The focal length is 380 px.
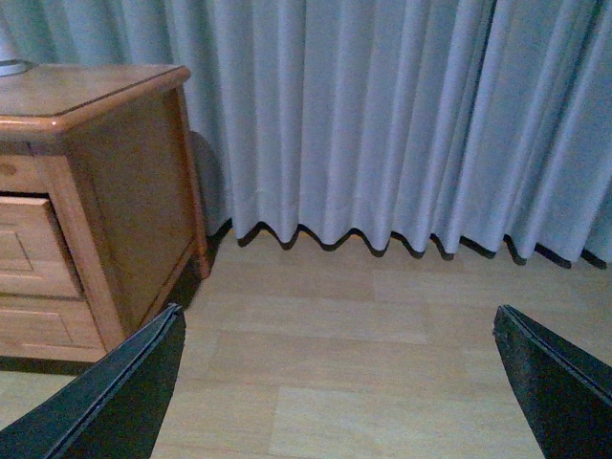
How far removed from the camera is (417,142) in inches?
36.18

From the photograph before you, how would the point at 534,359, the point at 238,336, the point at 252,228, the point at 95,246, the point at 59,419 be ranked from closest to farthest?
the point at 59,419
the point at 534,359
the point at 95,246
the point at 238,336
the point at 252,228

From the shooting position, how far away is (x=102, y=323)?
0.57 metres

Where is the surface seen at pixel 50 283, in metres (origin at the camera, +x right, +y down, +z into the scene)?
(-0.360, 0.069, 0.530)

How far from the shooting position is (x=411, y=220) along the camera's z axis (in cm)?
103.4

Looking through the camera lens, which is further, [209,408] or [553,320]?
[553,320]

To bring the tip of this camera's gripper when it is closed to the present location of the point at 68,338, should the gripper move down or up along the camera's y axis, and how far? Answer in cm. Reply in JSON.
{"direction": "down", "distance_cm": 14.1}

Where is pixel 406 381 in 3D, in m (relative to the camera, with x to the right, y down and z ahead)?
(0.193, 0.281, 0.726)

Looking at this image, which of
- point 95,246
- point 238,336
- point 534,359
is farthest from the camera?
point 238,336

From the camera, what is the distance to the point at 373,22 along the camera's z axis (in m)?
0.80

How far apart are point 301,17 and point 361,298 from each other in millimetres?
642

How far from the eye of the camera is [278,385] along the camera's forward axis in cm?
71.4

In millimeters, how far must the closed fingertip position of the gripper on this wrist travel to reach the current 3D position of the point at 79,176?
474

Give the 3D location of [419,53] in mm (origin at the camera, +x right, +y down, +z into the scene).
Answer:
(237, -379, 792)

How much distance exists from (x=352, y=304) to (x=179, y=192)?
1.538ft

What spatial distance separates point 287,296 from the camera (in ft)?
3.07

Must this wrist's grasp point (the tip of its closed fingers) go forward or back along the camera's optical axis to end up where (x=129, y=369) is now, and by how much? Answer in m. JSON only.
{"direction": "back", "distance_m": 0.025}

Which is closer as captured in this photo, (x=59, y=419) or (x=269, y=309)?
(x=59, y=419)

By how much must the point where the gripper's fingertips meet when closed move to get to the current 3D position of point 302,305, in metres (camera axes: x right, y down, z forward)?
(-0.016, 0.148, 0.808)

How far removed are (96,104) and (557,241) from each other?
1.11 meters

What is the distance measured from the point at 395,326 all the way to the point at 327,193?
14.65 inches

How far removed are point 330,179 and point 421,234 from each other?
11.32 inches

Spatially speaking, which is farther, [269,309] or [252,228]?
[252,228]

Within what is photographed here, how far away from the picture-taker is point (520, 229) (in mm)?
1029

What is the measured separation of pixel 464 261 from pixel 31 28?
117.7cm

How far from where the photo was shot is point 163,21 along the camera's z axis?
0.82 metres

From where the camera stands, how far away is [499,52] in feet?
2.50
